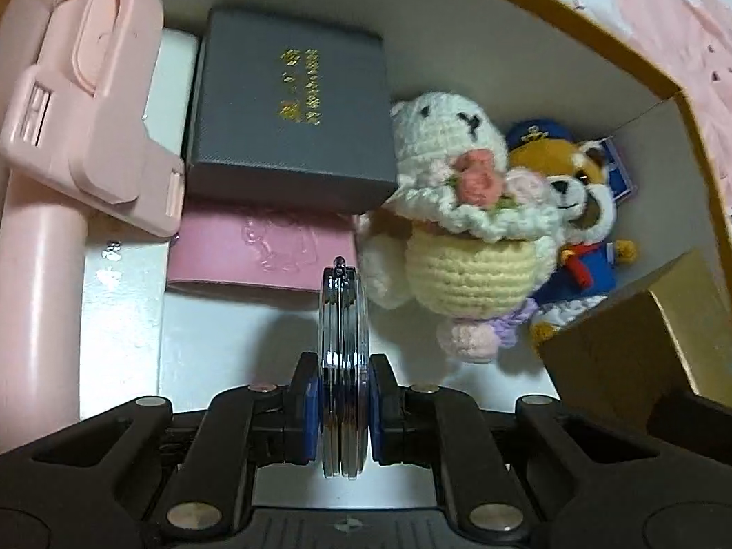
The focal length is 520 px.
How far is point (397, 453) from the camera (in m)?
0.095
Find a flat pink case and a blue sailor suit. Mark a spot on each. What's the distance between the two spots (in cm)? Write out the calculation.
Flat pink case: at (255, 253), depth ≈ 19.3 cm
Blue sailor suit: at (588, 273), depth ≈ 23.3 cm
Difference across the image ≈ 15.4 cm
Depth difference = 23.3 − 19.3 = 4.0 cm
Straight-line distance = √(difference across the image² + depth difference²) = √(15.4² + 4.0²) = 15.9 cm
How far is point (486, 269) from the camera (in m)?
0.181
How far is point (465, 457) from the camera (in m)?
0.074
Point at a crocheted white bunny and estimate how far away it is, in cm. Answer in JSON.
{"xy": [449, 225], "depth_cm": 17.8}
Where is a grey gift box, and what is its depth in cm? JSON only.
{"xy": [287, 102], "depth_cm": 17.8}
